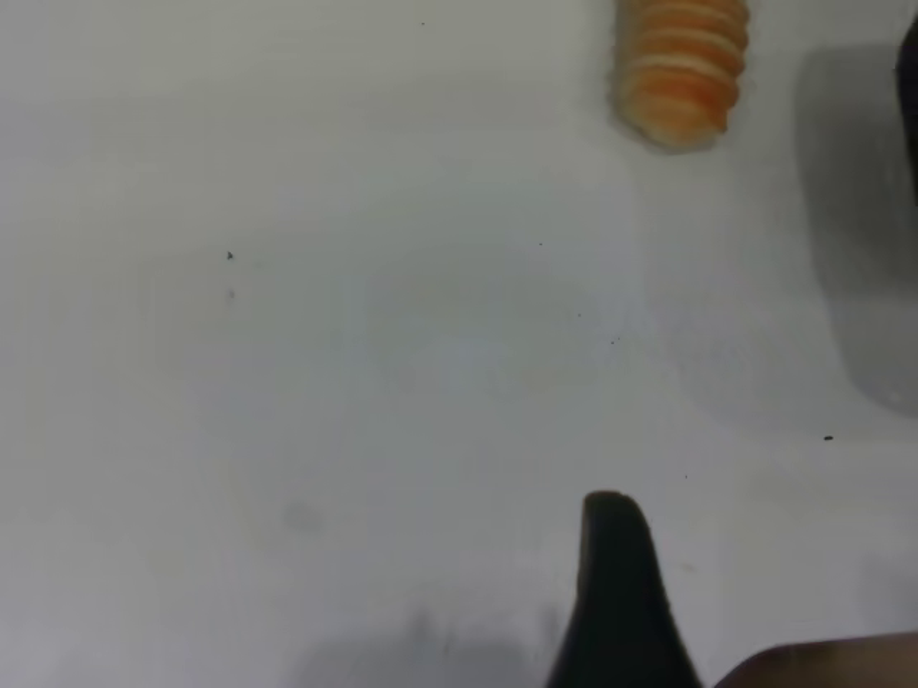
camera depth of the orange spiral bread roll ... 42 cm.
